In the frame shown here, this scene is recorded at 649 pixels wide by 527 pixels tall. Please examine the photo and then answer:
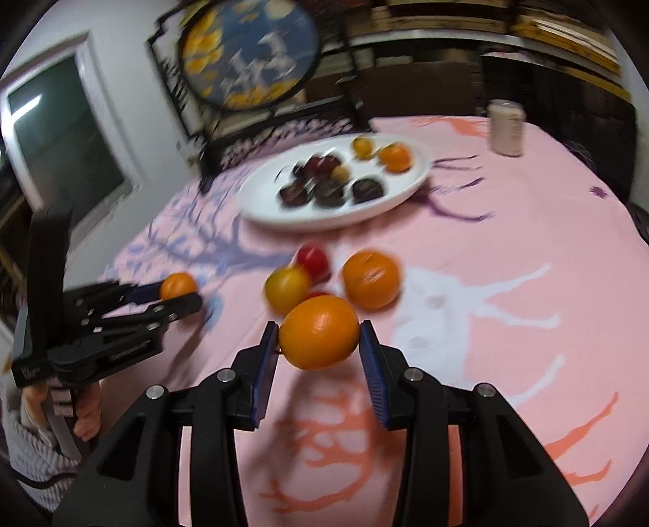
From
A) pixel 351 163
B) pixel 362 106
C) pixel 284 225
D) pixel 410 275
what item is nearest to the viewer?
pixel 410 275

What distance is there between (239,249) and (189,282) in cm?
8.8

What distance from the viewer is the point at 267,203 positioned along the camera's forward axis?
327mm

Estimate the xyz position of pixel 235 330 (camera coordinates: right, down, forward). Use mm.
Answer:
(-71, 55, 195)

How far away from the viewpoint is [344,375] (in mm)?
147

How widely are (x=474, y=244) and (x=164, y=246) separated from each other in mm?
432

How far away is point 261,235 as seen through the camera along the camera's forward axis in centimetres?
28.7

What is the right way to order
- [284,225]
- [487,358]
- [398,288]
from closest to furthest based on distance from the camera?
[487,358], [398,288], [284,225]

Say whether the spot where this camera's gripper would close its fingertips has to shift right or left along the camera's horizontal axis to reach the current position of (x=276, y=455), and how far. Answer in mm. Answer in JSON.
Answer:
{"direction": "left", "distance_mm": 28}

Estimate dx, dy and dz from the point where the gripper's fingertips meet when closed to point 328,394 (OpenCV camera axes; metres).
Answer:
(0.003, 0.044, 0.011)

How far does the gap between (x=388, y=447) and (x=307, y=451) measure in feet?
0.153

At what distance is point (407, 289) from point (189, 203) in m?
0.481

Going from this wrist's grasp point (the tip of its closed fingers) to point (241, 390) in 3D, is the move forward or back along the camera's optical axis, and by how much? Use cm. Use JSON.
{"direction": "back", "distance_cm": 5.8}

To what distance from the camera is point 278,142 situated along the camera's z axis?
0.502 m

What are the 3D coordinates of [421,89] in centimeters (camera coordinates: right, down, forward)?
(44.3, -77.7, 83.9)

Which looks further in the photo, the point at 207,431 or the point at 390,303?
the point at 390,303

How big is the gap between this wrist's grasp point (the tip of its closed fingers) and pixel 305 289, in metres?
0.056

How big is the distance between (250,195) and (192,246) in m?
0.110

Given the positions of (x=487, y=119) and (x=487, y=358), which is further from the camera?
(x=487, y=119)

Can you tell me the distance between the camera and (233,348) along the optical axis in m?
0.182

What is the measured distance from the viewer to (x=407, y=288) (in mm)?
183

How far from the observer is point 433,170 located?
0.987 ft

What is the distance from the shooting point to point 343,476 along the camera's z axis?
0.099 m

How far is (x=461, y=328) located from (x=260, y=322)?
15.1cm

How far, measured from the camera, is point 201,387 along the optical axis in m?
0.066

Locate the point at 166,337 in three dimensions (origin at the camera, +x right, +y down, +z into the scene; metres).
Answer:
(-0.155, 0.073, 0.208)

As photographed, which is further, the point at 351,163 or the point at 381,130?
the point at 381,130
